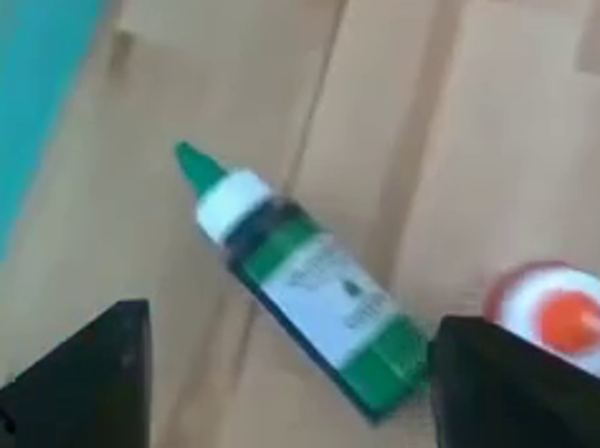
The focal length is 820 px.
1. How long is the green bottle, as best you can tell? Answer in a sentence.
At its longest, the green bottle measures roughly 4.7 in.
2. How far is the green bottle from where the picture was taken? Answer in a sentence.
In camera coordinates, the green bottle has a depth of 10.6 in.
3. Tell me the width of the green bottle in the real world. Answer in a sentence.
In reality, the green bottle is 1.2 in wide.
